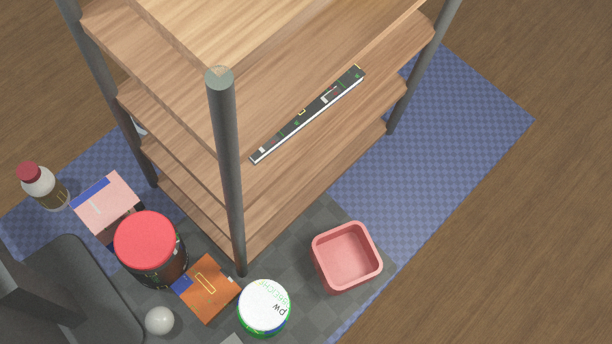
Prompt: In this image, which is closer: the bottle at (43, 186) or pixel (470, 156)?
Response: the bottle at (43, 186)

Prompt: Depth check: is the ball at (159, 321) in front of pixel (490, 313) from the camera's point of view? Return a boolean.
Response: true

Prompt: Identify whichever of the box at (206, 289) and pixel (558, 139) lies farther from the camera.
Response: pixel (558, 139)

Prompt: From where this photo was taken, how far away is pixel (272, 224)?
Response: 0.915 m

